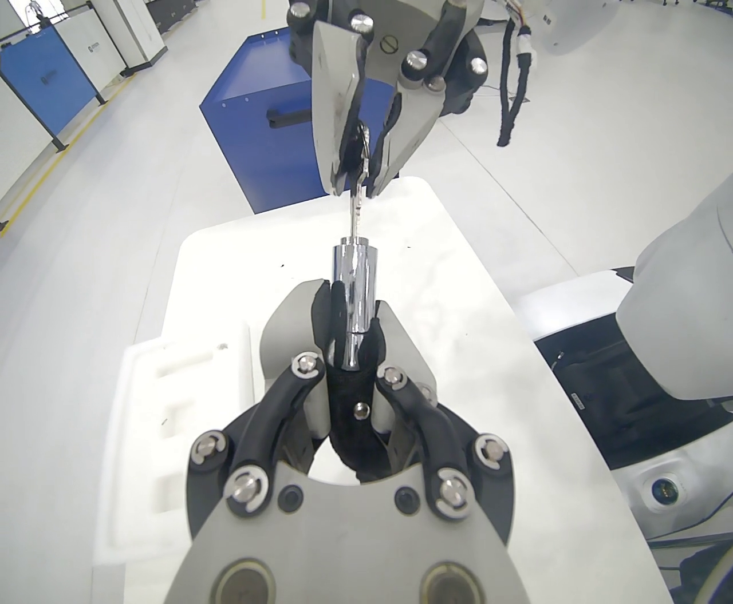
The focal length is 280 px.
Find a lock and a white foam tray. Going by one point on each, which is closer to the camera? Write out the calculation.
Lock: at (353, 268), depth ≈ 11.2 cm
White foam tray: at (172, 366), depth ≈ 42.4 cm
Depths: 11.2 < 42.4
Answer: lock
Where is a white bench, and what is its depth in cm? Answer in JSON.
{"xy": [458, 297], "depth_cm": 45.2}
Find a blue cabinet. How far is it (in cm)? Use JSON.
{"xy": [257, 148], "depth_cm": 61.3}
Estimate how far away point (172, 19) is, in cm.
442.5
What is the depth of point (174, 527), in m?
0.296
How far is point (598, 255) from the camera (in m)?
1.197
